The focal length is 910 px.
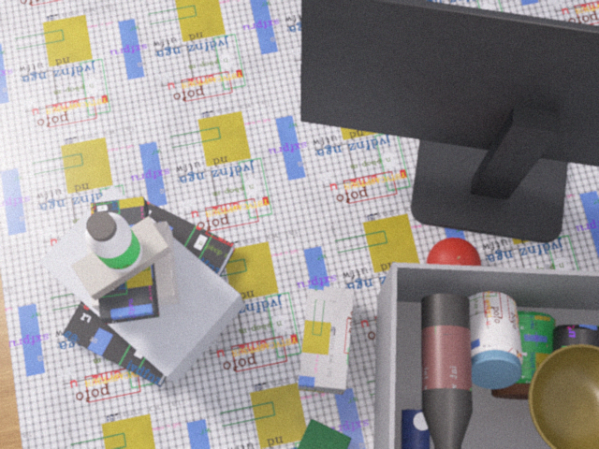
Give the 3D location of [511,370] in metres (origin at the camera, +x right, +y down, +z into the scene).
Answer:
(0.258, 0.178, 1.106)

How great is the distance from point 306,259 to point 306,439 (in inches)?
9.99

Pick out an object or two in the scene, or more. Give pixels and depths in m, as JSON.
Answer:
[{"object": "box", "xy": [326, 340], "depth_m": 1.195}]

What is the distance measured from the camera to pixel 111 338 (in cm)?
124.6

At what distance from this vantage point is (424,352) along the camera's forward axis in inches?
43.28

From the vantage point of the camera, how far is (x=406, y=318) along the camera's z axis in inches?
50.48

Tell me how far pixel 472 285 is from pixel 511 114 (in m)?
0.227

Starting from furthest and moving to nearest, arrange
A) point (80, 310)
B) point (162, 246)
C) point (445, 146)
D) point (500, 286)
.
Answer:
point (445, 146) → point (80, 310) → point (500, 286) → point (162, 246)

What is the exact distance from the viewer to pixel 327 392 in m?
1.245

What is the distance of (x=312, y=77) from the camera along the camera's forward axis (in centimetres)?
108.7

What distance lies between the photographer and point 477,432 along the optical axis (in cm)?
124.1

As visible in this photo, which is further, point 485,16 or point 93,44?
point 93,44

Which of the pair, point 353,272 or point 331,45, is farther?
point 353,272

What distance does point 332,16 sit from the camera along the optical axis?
93.7cm

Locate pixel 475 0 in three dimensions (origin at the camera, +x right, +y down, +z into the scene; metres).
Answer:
(0.275, -0.349, 1.418)

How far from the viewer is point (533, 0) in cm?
141.8

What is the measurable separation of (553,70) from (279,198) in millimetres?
485

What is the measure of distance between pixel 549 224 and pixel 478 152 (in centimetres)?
14.7
